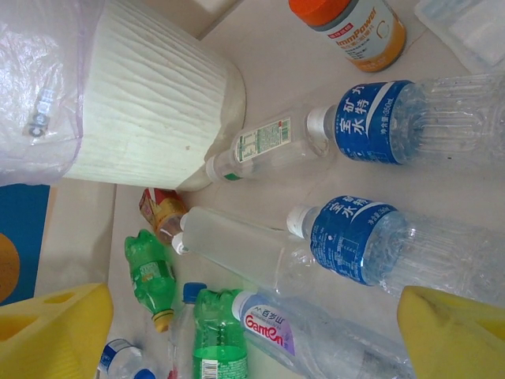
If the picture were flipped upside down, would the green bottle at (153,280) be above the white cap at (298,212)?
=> yes
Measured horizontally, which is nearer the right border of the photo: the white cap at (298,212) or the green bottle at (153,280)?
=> the white cap
